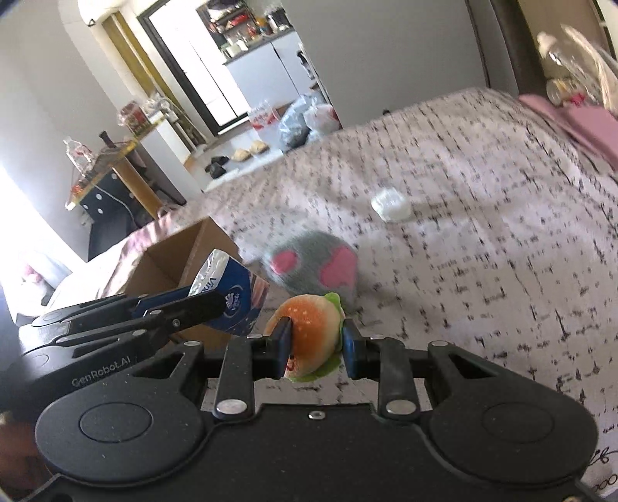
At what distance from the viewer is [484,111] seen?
44.1 centimetres

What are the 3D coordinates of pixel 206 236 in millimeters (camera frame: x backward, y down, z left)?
(-373, -25, 151)

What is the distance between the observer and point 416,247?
331 mm

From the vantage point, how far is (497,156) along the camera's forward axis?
0.358 meters

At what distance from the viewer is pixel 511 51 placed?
0.436 meters

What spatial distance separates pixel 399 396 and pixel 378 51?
161.0 centimetres

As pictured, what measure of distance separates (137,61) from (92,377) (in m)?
3.705

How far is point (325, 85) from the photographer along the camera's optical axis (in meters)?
1.358

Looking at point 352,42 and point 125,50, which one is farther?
point 125,50

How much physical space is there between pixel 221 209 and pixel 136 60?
324.1cm

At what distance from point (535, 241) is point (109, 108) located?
6.751 feet

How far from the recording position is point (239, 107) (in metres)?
2.977

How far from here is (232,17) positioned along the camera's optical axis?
2.116m

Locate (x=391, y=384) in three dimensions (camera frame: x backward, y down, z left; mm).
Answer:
(-66, 33, -19)

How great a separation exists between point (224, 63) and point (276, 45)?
516 millimetres

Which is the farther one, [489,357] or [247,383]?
[489,357]

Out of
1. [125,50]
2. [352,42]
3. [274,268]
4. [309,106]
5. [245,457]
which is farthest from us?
[125,50]

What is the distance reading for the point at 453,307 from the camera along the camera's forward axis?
25.0cm

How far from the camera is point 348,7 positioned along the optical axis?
1027 mm

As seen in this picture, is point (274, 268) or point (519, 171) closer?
point (274, 268)

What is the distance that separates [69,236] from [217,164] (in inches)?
50.83

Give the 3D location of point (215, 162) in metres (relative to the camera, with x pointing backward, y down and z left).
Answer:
(-2.252, -0.781, 0.857)

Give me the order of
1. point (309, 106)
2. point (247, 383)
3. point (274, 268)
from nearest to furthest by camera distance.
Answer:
point (247, 383), point (274, 268), point (309, 106)
